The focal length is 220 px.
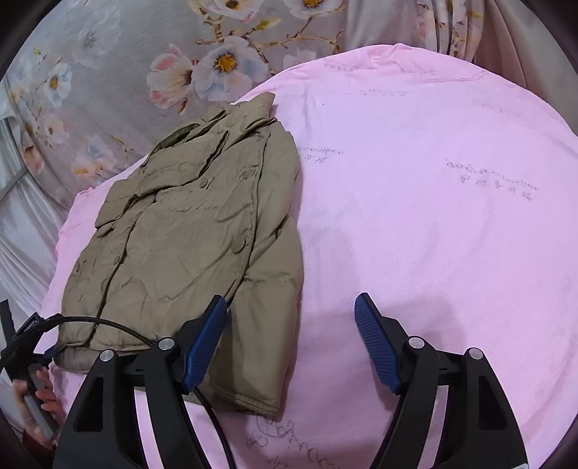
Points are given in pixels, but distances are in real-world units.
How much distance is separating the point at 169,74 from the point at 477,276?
773 millimetres

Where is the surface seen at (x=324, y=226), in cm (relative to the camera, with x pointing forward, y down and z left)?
(16.2, -1.2, -2.5)

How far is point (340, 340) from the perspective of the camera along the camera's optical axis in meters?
0.106

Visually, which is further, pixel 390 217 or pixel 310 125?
pixel 310 125

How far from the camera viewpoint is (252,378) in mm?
92

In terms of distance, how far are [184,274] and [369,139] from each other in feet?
0.744

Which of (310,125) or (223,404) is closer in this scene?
(223,404)

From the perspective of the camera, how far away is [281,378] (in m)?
0.094

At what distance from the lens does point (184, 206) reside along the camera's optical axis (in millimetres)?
210

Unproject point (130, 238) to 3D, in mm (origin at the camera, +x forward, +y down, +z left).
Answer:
(202, -4, 178)

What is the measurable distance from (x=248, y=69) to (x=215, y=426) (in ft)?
2.435

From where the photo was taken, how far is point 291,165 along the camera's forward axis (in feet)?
0.637

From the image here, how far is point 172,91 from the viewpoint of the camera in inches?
19.57

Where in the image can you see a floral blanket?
(108, 90)

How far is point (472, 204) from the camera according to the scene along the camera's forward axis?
0.403ft

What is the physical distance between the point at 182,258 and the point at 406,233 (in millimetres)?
165

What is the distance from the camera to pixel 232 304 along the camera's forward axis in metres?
0.123

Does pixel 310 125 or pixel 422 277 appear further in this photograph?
pixel 310 125
